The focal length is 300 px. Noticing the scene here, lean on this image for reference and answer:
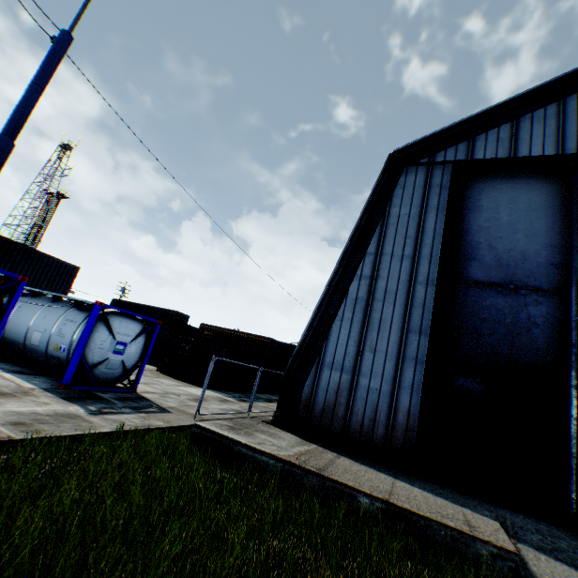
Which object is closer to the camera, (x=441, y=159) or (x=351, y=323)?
(x=351, y=323)

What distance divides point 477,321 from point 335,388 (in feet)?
16.5

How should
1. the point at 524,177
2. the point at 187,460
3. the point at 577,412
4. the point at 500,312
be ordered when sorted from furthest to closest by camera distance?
the point at 524,177, the point at 500,312, the point at 577,412, the point at 187,460

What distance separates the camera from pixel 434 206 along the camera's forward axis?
10.9m

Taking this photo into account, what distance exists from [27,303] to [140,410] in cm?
756

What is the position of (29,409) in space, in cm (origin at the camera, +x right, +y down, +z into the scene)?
(-608, 284, 702)

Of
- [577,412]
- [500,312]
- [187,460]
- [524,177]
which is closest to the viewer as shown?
[187,460]

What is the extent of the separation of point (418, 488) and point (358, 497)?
2114mm

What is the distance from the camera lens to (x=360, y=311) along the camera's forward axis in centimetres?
1058

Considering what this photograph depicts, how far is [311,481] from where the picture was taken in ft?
20.5

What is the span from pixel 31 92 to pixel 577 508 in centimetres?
1467

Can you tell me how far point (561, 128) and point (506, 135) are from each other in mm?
1542

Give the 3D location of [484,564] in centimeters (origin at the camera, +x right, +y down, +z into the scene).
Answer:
(295, 415, 445)

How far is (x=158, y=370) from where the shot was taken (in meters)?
21.7

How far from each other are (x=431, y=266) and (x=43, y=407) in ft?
38.9

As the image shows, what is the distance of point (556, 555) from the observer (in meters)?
5.55

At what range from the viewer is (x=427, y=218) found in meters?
10.8

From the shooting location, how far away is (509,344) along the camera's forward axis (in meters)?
9.03

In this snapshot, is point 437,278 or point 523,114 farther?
point 523,114

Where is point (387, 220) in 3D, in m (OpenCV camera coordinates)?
(3.76, -2.55, 11.36)

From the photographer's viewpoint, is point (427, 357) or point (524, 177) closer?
point (427, 357)

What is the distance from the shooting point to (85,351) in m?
10.5

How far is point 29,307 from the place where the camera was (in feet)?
40.3
